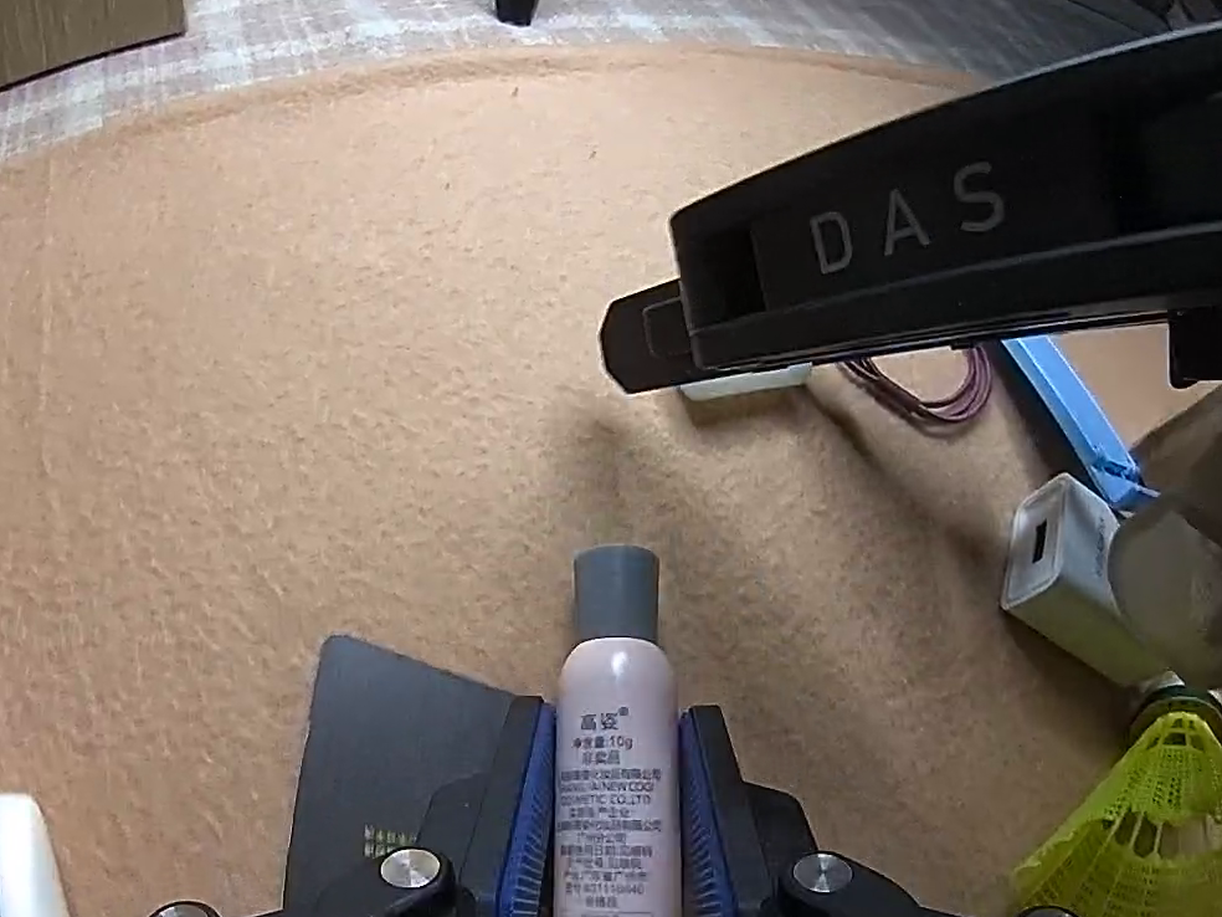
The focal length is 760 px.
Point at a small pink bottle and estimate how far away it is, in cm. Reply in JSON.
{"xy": [617, 824], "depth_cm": 10.9}
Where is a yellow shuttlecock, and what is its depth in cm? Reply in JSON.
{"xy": [1158, 855], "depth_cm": 13.6}
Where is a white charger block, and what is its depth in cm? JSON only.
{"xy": [1064, 575], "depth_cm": 15.0}
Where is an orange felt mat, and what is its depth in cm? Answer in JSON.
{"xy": [239, 370], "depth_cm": 14.3}
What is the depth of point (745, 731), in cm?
14.0
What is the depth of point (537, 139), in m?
0.19
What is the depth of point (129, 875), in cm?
10.1
